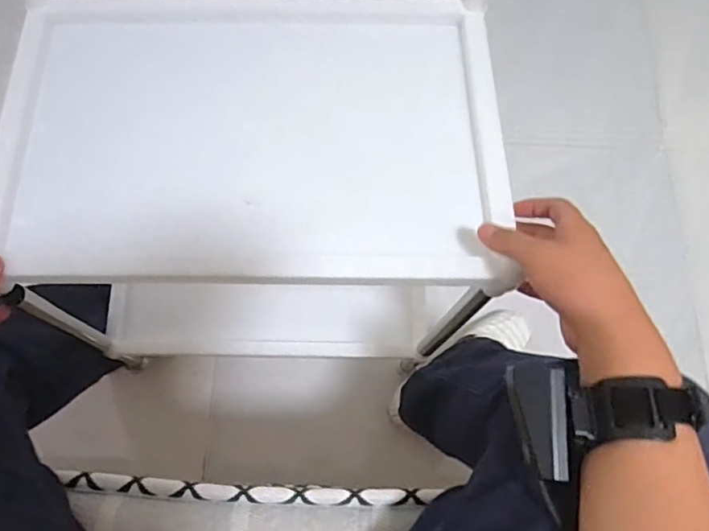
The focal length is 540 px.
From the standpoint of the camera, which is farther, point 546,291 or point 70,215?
point 70,215

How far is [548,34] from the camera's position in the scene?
1.206m

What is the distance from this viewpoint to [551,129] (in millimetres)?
1072

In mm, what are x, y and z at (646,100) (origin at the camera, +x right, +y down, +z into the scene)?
(549, -314, 1102)

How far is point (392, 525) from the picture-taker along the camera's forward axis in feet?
1.472

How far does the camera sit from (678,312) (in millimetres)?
940

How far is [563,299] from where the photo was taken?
36.3 centimetres

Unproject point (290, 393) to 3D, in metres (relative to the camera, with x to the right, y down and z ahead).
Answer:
(-0.114, 0.224, 0.944)

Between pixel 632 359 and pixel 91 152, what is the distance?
1.571 ft

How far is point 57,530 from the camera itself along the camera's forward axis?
1.229 feet

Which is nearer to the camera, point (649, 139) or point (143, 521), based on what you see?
point (143, 521)

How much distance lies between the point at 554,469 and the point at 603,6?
3.876ft

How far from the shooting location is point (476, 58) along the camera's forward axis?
0.522m

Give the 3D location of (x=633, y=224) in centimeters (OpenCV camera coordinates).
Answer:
(45.8, -6.8, 95.7)

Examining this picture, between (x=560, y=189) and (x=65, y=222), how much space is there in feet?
2.668

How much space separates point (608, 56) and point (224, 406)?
3.343ft

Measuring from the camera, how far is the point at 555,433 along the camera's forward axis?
13.45 inches

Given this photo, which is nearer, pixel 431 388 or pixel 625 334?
pixel 625 334

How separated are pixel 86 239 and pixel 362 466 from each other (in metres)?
0.925

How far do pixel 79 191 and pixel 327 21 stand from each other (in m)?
0.322

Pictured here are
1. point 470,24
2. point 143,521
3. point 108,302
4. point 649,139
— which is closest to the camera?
point 143,521

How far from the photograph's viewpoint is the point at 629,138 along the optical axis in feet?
3.442

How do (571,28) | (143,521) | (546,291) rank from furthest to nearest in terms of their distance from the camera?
1. (571,28)
2. (143,521)
3. (546,291)
